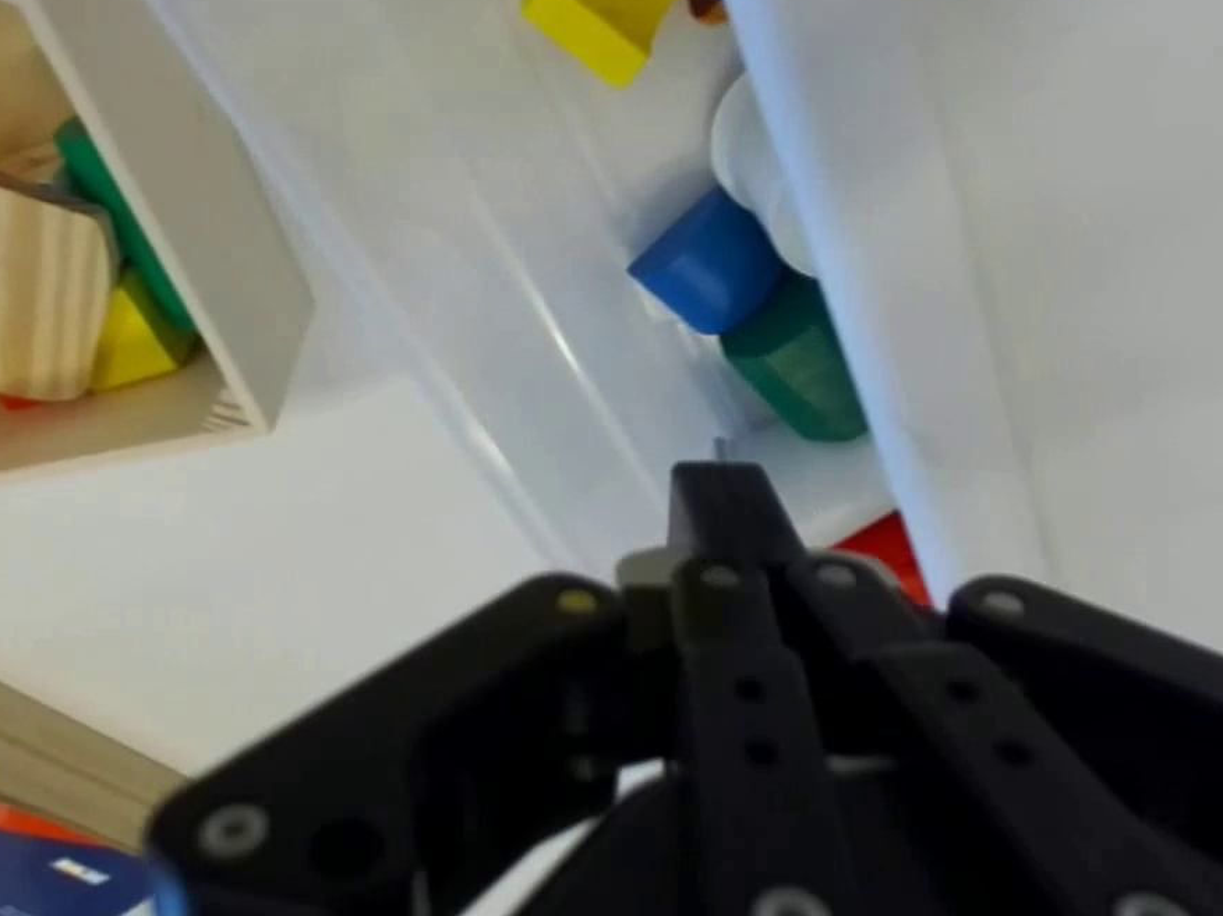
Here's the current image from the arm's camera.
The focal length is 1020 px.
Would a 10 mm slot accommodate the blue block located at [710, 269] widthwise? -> No.
